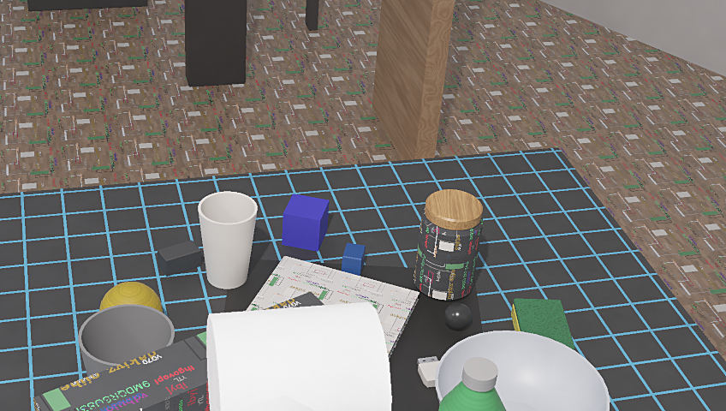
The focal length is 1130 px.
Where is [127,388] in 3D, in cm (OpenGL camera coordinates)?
(-19.0, -14.7, -90.9)

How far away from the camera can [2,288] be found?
1.284 metres

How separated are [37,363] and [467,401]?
480 mm

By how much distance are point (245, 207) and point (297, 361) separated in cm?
84.4

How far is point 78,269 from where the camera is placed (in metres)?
1.322

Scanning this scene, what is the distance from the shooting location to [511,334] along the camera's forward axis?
1198 millimetres

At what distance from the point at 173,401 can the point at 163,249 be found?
437 mm

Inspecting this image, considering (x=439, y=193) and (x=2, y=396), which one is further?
(x=439, y=193)

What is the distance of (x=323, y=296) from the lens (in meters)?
1.295

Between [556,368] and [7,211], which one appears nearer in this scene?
[556,368]

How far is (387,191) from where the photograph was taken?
151.0 centimetres

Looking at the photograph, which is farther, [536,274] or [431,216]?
[536,274]

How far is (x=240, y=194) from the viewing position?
4.264ft

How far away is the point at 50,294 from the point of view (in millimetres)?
1281

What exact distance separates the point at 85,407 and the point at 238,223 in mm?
397

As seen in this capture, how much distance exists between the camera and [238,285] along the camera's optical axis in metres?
1.315

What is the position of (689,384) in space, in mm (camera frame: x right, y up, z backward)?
(357, -195, -1235)
